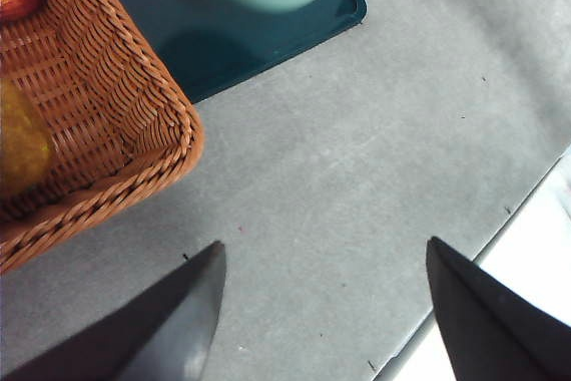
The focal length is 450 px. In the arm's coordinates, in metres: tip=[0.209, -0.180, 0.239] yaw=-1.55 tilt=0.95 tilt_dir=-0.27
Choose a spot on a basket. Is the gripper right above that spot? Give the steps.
Basket: at (123, 124)
Spot straight below the gripper: (205, 349)
Error right in the image ≈ -0.079 m
Error up in the image ≈ 0.138 m
Image right, in the arm's axes = (cos(yaw), sin(yaw)) = (cos(-1.55), sin(-1.55)) = (0.021, -1.000)
Image up, in the arm's axes = (-sin(yaw), cos(yaw)) = (1.000, 0.021)
Move = error right * image right + error up * image up = -0.079 * (0.021, -1.000) + 0.138 * (1.000, 0.021) = (0.136, 0.082) m
Target = tip + move = (0.209, -0.180) + (0.136, 0.082) = (0.345, -0.098) m
Length of the move = sqrt(0.136^2 + 0.082^2) = 0.159 m
Lined up (within 0.02 m)? 0.159 >= 0.02, so no
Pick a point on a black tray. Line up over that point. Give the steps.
Black tray: at (212, 42)
Spot straight below the gripper: (205, 349)
Error right in the image ≈ -0.029 m
Error up in the image ≈ 0.239 m
Image right, in the arm's axes = (cos(yaw), sin(yaw)) = (cos(-1.55), sin(-1.55)) = (0.021, -1.000)
Image up, in the arm's axes = (-sin(yaw), cos(yaw)) = (1.000, 0.021)
Move = error right * image right + error up * image up = -0.029 * (0.021, -1.000) + 0.239 * (1.000, 0.021) = (0.238, 0.034) m
Target = tip + move = (0.209, -0.180) + (0.238, 0.034) = (0.447, -0.146) m
Length of the move = sqrt(0.238^2 + 0.034^2) = 0.240 m
Lined up before moving (within 0.02 m)? 0.240 >= 0.02, so no
